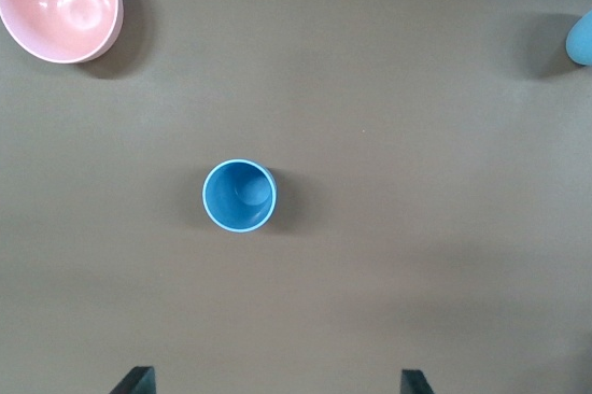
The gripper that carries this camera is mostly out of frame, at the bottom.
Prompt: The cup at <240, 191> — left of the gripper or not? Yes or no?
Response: yes

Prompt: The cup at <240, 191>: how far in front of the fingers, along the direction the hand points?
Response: 397 mm

